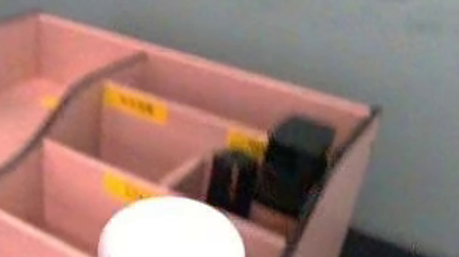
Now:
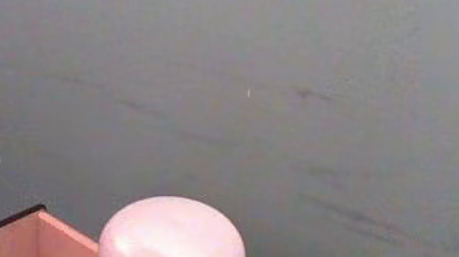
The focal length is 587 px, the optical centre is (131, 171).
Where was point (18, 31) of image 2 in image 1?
out of view
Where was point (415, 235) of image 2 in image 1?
[302, 3]
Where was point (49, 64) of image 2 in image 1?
out of view
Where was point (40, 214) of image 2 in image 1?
[40, 16]
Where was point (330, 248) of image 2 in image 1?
[248, 28]
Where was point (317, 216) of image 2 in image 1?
[238, 5]
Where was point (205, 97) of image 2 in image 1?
out of view
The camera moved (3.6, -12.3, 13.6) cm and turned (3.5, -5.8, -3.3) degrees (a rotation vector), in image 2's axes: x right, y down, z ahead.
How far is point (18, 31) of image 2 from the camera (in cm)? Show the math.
Same point in image 1: out of view, so can't triangulate
Depth by eye ≈ 44.9 cm
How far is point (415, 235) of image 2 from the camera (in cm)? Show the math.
Same point in image 1: (302, 3)
Lens distortion: small
Without the rotation = (302, 3) rotated by (-3.5, 5.8, 3.3) degrees = (374, 48)
Disparity in y = 48 − 235 = -187 px
Pixels from centre = 48 − 171 = -123 px
Depth = (focal length × move down − pixels from centre × move ahead) / disparity = (587 × (-12.3) − (-123) × 13.6) / (-187) = (-7220.1 − (-1672.8)) / (-187) = -5547.3 / (-187) = 29.7 cm
